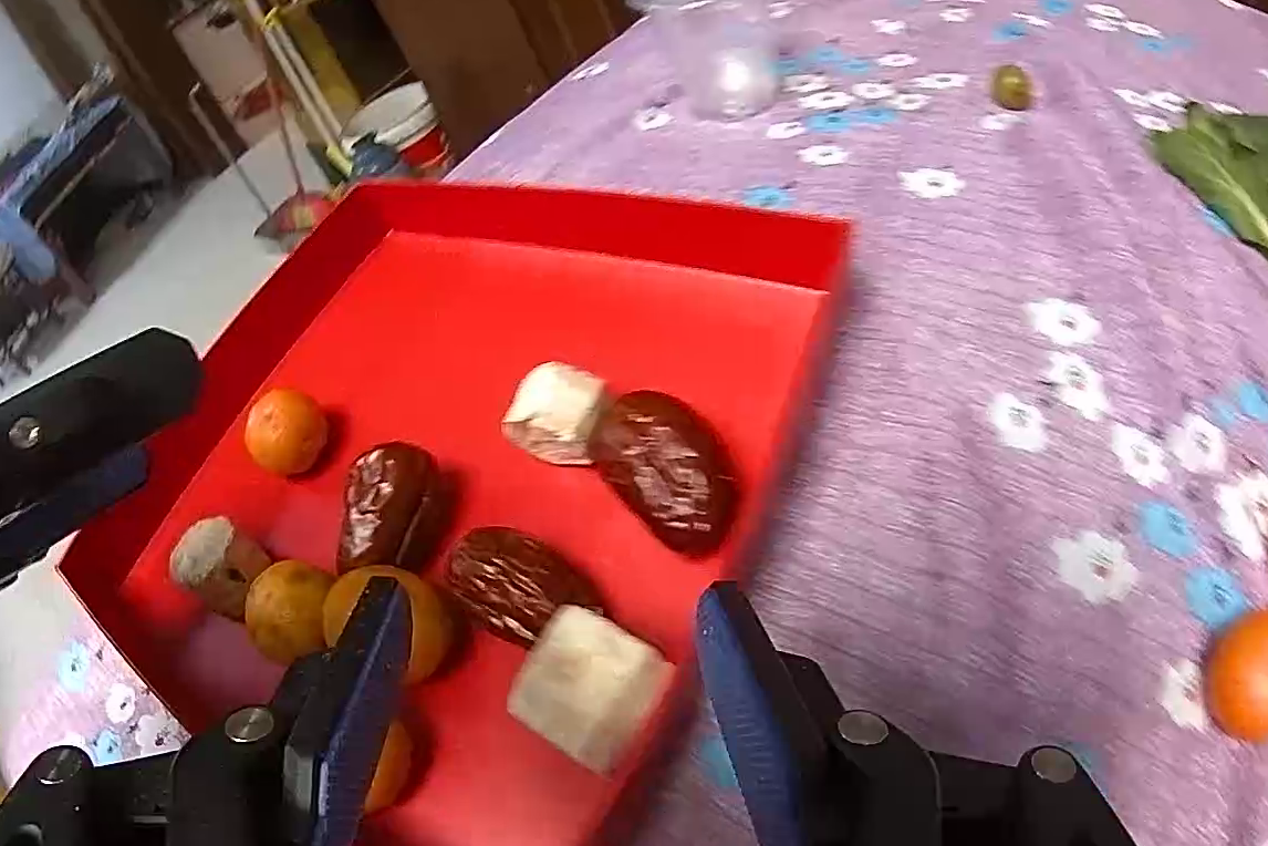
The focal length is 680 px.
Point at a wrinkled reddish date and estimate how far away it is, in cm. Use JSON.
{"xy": [661, 458], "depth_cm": 18.1}
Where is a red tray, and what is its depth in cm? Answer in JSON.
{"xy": [415, 309], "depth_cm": 29.4}
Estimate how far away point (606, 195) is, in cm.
25.0
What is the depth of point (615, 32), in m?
1.341
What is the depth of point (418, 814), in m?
0.163
